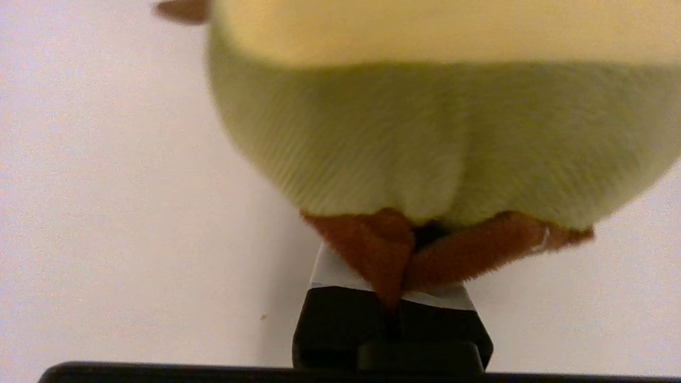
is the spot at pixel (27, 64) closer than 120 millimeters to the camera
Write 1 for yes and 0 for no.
0
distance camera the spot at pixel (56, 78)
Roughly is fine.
170 millimeters
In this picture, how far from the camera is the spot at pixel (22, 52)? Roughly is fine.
171 millimeters
